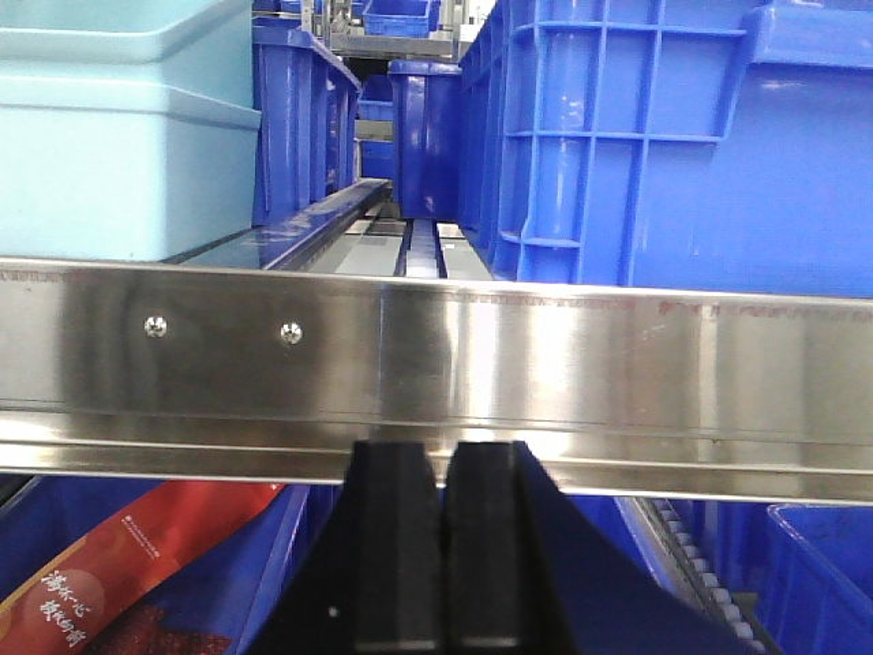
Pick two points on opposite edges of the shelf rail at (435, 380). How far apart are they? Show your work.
True size ≈ 7.5 cm
Edge pixels: (433, 452), (440, 283)
Size in pixels = √((440 − 433)² + (452 − 283)²) = 169 px
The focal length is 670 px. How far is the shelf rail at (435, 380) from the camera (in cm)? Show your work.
Depth = focal length × true size / size in pixels = 670 × 7.5 / 169 = 29.7 cm
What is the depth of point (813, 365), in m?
0.295
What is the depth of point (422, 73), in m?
0.777
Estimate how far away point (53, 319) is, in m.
0.289
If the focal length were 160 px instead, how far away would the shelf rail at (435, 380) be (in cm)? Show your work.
Depth = focal length × true size / size in pixels = 160 × 7.5 / 169 = 7.1 cm
